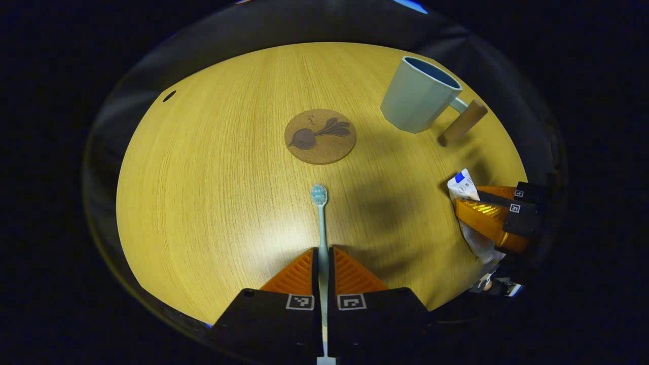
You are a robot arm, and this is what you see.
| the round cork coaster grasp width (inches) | 3.0 |
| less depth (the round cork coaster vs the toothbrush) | toothbrush |
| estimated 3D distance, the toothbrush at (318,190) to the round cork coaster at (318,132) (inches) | 2.9 |
